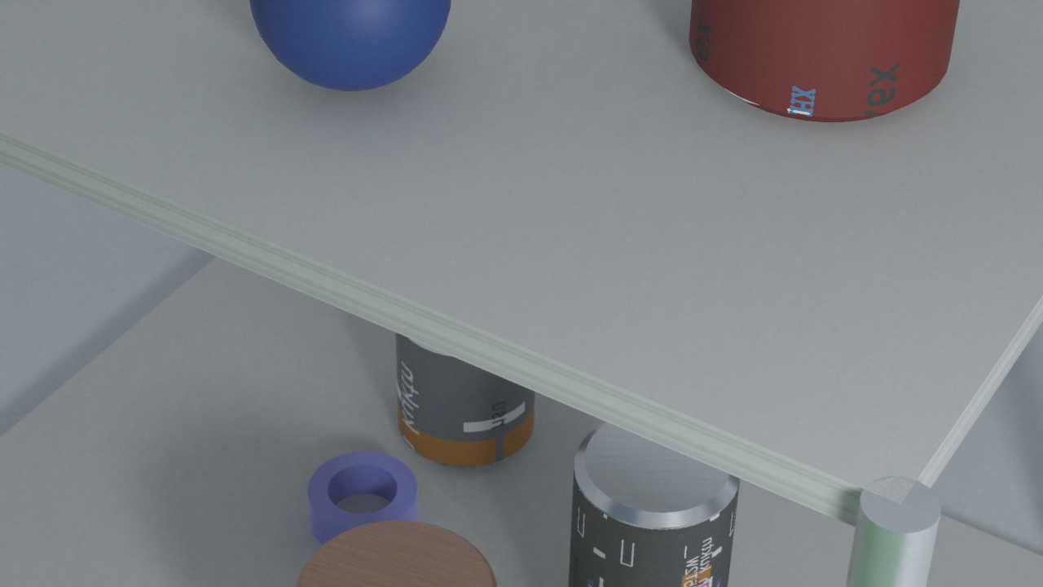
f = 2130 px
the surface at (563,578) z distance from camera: 96 cm.
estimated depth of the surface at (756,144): 69 cm.
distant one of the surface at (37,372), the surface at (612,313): The surface at (37,372).
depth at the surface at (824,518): 99 cm.
